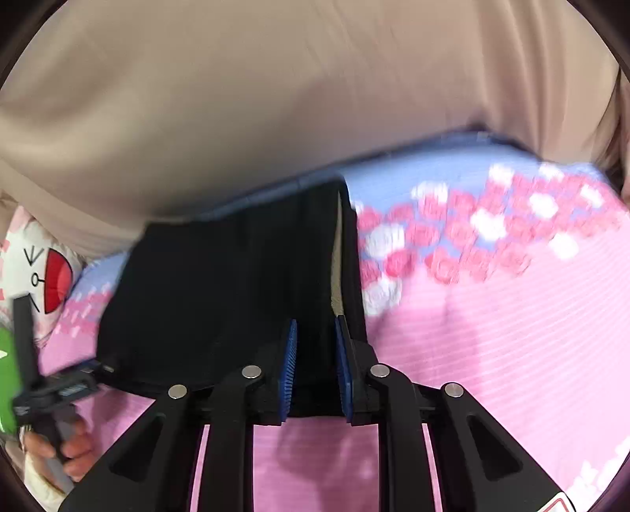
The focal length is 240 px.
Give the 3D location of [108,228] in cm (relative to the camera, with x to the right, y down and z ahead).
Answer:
(-40.0, -7.3, 33.6)

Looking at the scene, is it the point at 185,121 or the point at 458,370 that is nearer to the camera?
the point at 458,370

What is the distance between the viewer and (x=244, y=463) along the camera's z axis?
42 millimetres

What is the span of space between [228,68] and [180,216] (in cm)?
23.1

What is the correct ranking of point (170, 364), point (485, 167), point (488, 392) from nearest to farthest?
point (488, 392)
point (170, 364)
point (485, 167)

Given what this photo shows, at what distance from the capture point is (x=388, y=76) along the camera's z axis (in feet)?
0.517

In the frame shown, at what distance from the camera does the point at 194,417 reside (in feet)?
0.202

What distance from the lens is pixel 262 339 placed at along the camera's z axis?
0.142 meters

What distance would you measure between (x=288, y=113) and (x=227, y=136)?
0.198 ft

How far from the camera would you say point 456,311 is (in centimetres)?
14.7

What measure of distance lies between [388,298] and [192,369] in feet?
0.496

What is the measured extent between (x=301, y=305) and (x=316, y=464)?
0.100 meters

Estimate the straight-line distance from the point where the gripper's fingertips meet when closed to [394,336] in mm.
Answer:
56

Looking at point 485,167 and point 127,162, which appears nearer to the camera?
point 127,162

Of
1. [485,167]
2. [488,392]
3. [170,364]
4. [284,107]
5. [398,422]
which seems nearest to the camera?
[398,422]

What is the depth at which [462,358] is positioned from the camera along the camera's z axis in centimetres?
12.6

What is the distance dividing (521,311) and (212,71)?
0.292 meters

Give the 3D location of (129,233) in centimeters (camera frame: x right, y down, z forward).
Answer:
(-35.1, -6.2, 35.6)

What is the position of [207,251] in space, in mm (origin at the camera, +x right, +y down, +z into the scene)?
(-100, -14, 207)

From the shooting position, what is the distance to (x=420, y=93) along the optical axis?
0.568ft

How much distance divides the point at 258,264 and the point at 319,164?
15.0 cm

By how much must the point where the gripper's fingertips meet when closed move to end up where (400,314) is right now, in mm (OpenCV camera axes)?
(57, -3, 32)

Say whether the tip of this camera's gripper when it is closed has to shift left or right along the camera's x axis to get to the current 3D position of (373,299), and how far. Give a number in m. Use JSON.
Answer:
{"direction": "right", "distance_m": 0.040}

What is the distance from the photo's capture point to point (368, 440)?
11.3 centimetres

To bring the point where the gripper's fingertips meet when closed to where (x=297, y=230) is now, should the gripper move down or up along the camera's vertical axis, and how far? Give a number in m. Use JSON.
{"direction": "up", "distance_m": 0.063}

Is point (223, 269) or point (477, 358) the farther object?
point (223, 269)

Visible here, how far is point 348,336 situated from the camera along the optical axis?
0.102 meters
